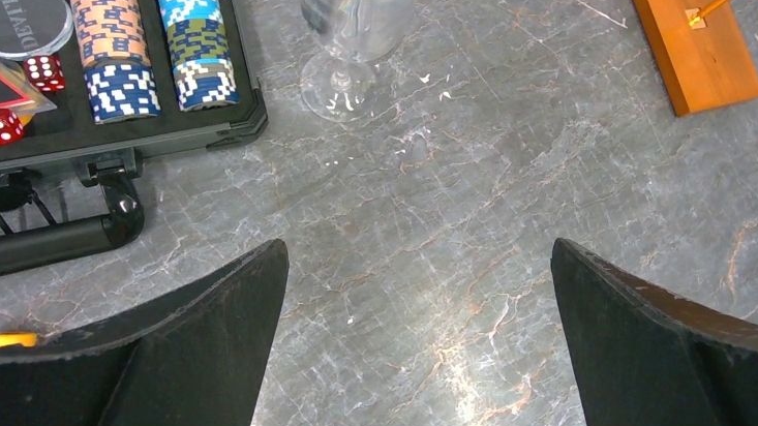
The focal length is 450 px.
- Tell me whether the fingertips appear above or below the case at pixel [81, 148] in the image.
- below
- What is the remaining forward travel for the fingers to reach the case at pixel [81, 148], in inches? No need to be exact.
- 5 in
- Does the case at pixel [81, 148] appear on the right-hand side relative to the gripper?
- nope
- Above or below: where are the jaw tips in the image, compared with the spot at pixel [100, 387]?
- above
